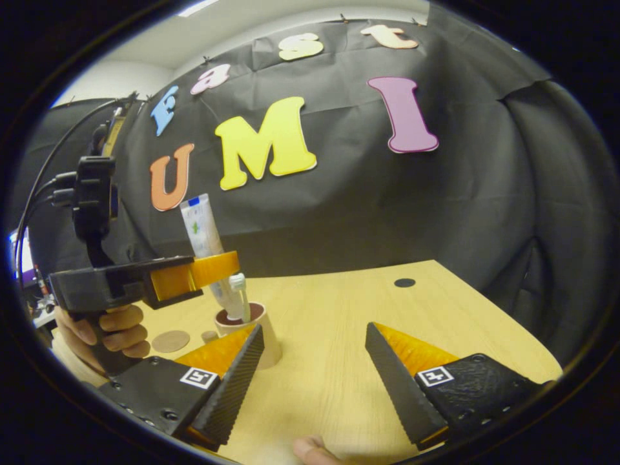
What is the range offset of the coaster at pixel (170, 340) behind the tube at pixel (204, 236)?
Roughly 4.1 in.

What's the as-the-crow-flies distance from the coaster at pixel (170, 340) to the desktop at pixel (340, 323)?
Roughly 14.0 in.

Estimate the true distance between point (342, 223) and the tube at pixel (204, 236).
Best guess: 17.3 in.

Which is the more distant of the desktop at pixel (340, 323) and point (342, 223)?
Point (342, 223) is further away.

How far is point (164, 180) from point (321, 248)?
approx 29.6 in

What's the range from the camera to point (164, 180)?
The camera is 28.1 in from point (164, 180).

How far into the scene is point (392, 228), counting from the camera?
I'd estimate 22.2 in.

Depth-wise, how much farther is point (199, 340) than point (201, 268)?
Approximately 5.8 in.

